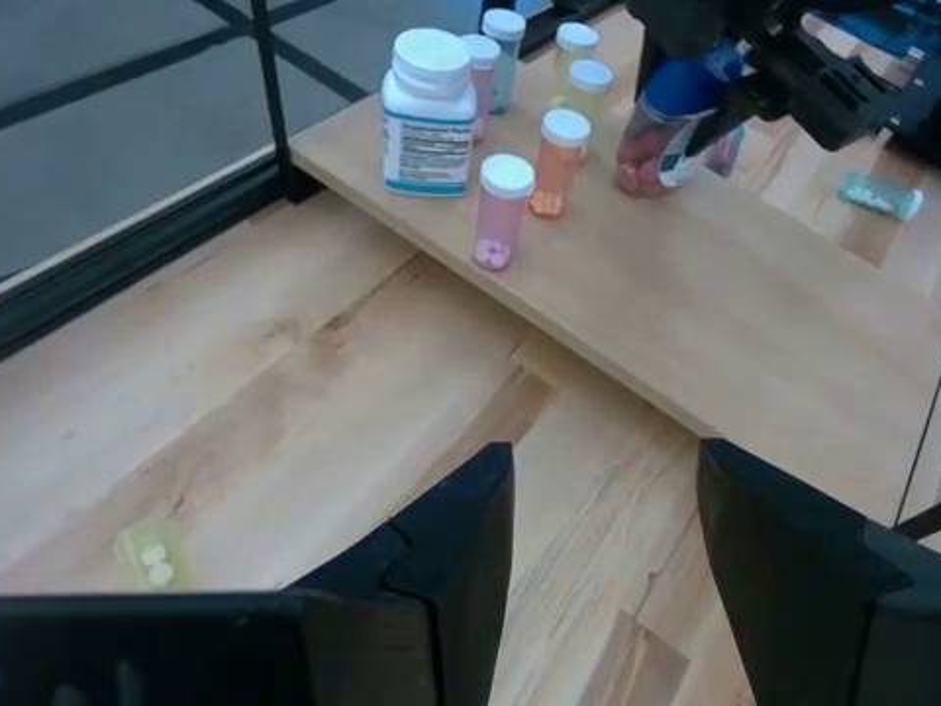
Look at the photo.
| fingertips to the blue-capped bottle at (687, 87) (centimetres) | 29.9 |
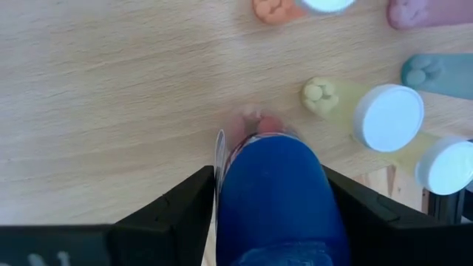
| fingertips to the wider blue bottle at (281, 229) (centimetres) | 4.6 |
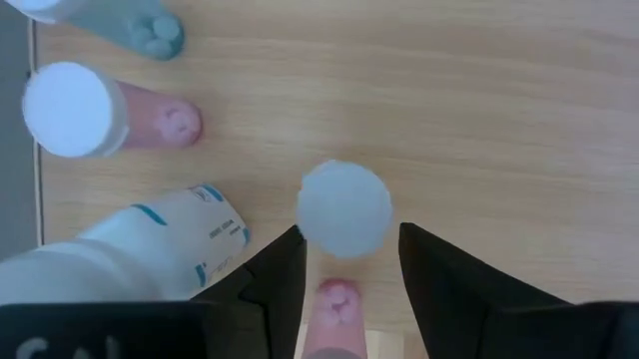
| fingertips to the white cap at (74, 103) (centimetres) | 9.1 |
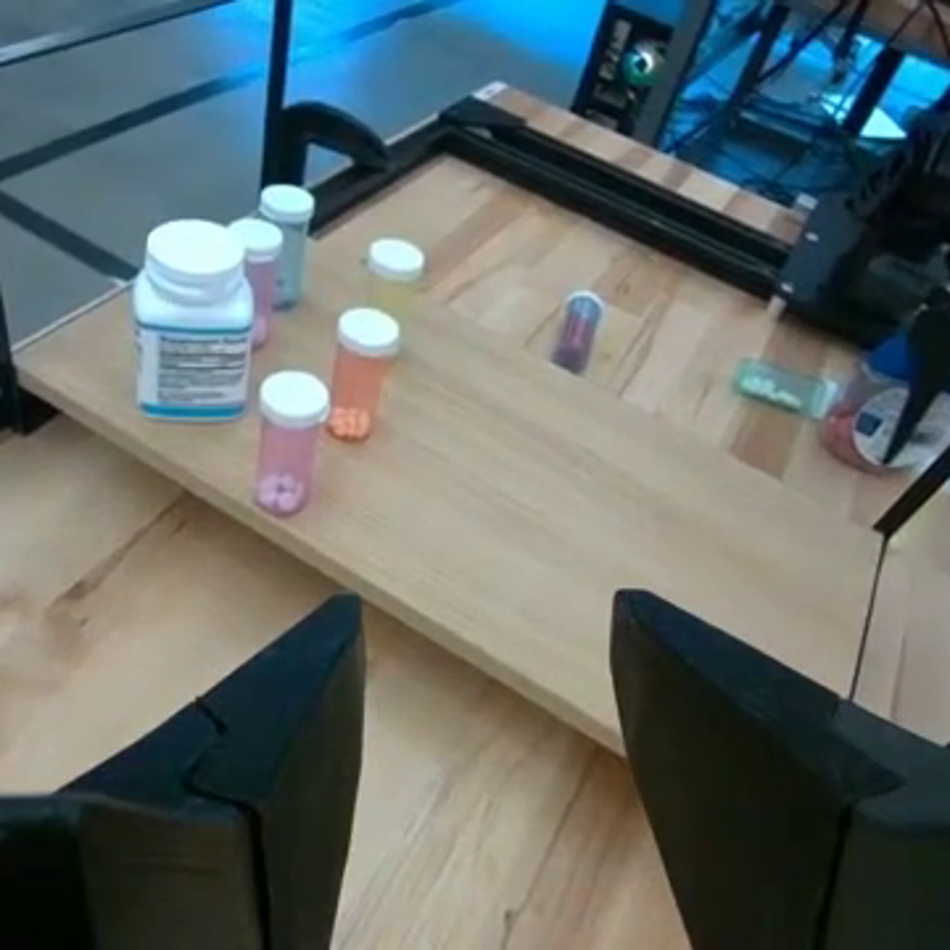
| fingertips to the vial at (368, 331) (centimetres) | 27.5 |
